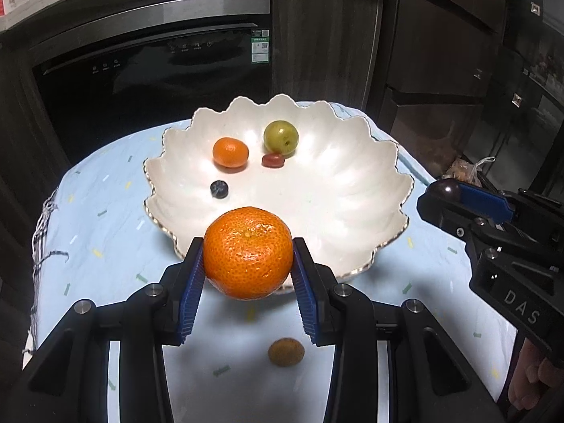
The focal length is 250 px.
The big orange seen at column 247, row 244 width?
(A) 18 cm
(B) 4 cm
(C) 8 cm
(D) 39 cm

B

What width must the gripper clear to close on the green fruit?
(A) 5 cm
(B) 2 cm

A

Of the cloth and the white scalloped bowl, which is a longer way from the camera?
(A) the white scalloped bowl
(B) the cloth

A

Q: distance between the green fruit seen at column 280, row 135 and the white scalloped bowl seen at column 341, row 191?
(A) 11 cm
(B) 22 cm

A

